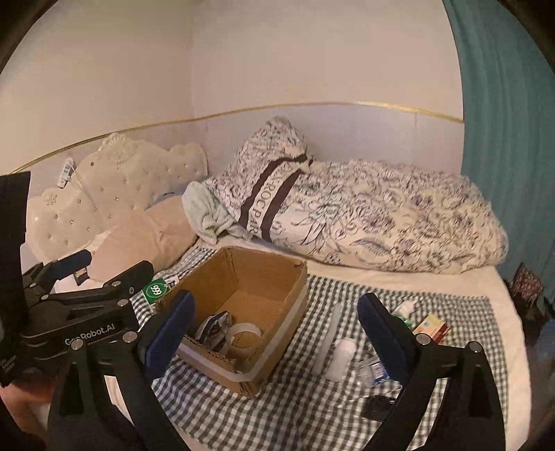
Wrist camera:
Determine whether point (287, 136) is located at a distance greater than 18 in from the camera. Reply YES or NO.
YES
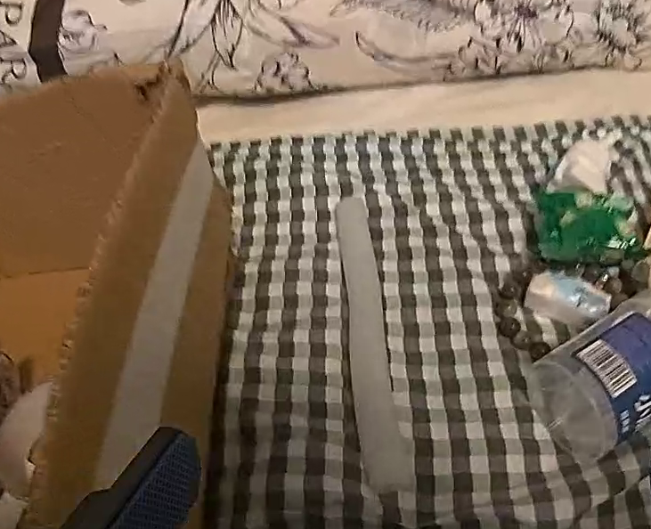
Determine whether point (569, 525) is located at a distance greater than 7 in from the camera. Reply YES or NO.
YES
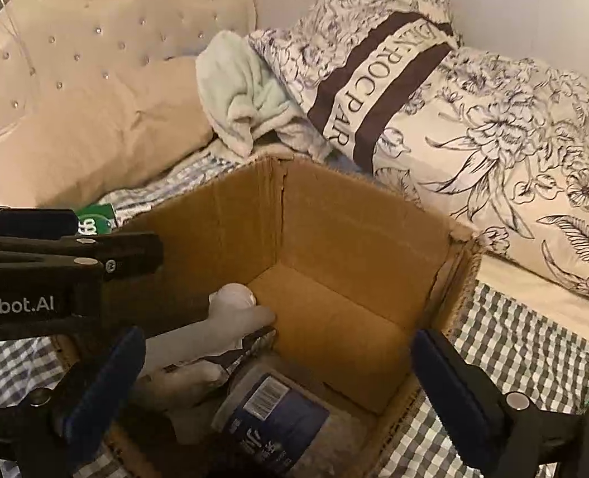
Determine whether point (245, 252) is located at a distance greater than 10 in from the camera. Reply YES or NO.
YES
